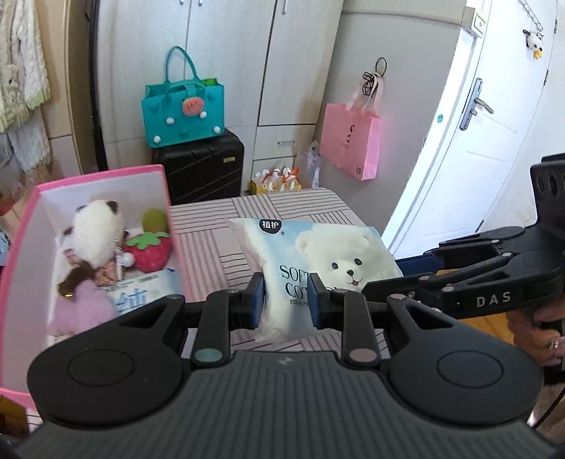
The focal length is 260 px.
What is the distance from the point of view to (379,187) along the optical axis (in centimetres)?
102.0

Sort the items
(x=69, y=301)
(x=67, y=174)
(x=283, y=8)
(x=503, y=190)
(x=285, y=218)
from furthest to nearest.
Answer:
(x=503, y=190), (x=67, y=174), (x=283, y=8), (x=285, y=218), (x=69, y=301)

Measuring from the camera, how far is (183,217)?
41.8 centimetres

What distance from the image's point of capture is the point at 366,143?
93.9 centimetres

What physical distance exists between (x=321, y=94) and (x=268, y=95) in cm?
29.6

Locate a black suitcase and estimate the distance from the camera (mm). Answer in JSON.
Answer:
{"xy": [204, 166], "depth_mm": 934}

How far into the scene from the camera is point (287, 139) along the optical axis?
1.320m

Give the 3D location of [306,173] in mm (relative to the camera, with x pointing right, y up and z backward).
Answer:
(114, 234, -1371)

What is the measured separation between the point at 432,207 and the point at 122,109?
1355 mm

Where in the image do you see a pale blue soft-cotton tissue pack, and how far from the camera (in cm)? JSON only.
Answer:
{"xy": [318, 262], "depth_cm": 18.8}

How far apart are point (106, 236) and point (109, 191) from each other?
8.8 centimetres

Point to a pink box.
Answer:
(20, 254)

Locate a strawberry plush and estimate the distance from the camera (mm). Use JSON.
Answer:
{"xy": [150, 250], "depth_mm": 302}

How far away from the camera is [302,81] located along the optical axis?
1.129 m

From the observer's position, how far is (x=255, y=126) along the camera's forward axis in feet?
3.878

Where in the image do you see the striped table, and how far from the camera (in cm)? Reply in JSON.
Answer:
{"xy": [220, 226], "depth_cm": 41.9}

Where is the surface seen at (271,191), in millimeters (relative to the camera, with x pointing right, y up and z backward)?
(-64, 131, -1313)

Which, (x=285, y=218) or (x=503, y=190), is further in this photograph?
(x=503, y=190)

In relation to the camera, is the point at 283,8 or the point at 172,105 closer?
the point at 172,105

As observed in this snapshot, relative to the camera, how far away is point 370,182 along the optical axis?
105.6cm

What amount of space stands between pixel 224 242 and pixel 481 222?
5.511 feet

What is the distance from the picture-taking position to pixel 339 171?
1229 millimetres

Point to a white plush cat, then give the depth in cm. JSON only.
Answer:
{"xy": [95, 230], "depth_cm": 24.9}
